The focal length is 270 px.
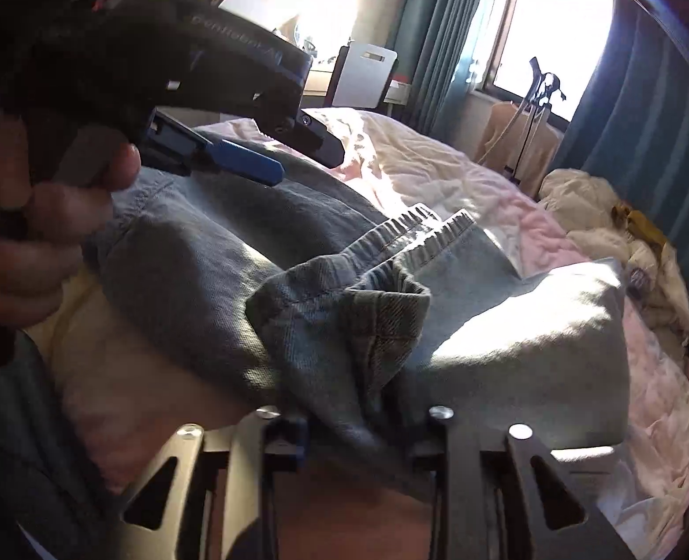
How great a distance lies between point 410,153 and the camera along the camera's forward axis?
1.426ft

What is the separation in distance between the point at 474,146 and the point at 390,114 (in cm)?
56.0

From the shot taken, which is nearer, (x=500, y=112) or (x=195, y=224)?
(x=195, y=224)

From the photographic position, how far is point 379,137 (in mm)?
462

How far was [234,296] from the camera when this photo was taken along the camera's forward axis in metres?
0.139

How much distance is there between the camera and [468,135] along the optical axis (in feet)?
4.302

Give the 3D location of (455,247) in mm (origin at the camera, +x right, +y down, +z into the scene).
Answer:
(87, -26, 200)

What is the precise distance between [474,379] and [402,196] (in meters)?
0.275

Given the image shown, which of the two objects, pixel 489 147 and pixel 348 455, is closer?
pixel 348 455

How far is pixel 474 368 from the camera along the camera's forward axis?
116 millimetres

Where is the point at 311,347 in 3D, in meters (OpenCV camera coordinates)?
(-0.013, 0.025, 0.100)

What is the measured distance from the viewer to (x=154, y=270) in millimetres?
139

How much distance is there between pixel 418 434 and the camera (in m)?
0.076

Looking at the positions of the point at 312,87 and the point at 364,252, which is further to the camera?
the point at 312,87

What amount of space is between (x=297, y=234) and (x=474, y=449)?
0.559 feet

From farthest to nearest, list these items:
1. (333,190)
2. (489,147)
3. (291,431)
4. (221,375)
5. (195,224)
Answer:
(489,147) → (333,190) → (195,224) → (221,375) → (291,431)

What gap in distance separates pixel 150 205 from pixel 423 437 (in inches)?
8.72

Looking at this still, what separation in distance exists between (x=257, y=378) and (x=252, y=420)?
4.2 cm

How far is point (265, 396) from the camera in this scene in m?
0.113

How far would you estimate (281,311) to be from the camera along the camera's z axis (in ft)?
0.330

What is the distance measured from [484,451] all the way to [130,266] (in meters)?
0.209

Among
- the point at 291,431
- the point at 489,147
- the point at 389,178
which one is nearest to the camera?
the point at 291,431

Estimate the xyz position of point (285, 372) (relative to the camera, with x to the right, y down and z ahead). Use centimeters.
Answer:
(-2.2, 3.5, 9.6)
